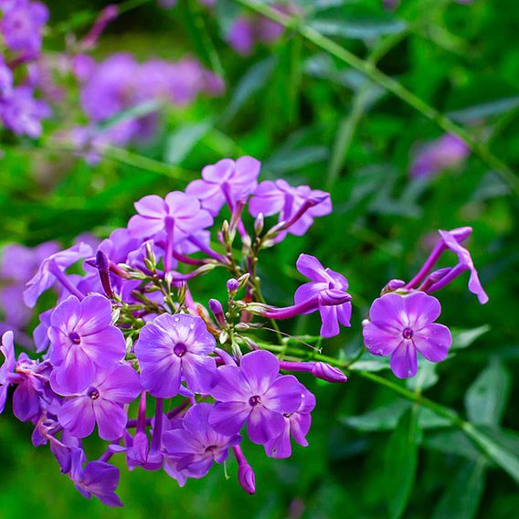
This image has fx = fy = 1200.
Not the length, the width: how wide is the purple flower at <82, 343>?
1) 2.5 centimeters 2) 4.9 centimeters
1

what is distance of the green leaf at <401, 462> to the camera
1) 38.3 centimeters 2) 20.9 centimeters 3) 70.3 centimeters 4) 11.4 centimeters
1

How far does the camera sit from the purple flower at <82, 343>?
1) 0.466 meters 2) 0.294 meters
2

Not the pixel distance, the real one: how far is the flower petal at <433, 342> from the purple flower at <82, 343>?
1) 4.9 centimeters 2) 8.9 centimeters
2

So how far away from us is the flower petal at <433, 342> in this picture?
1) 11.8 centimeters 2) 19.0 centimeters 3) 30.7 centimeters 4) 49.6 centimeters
3

